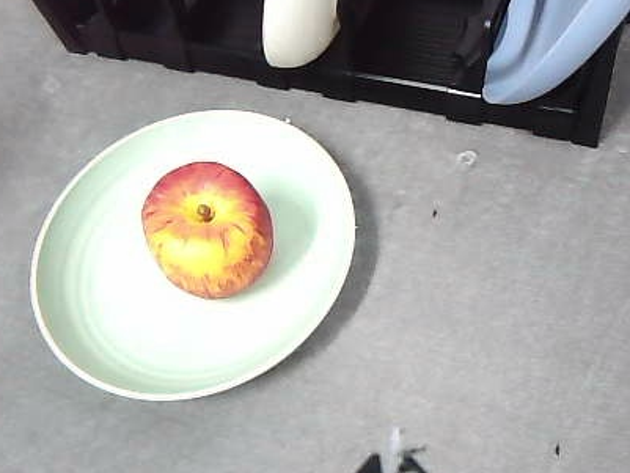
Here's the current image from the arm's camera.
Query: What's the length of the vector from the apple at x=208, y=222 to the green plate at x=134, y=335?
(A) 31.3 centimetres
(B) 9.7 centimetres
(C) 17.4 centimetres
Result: B
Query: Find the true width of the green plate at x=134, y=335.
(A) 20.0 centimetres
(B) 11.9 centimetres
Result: A
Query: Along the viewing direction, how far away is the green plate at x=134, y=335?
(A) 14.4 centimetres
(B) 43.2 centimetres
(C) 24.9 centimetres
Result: B
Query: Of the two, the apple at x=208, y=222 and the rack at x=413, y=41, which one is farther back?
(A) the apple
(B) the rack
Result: B
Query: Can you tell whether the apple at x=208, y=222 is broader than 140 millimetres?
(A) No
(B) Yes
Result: A
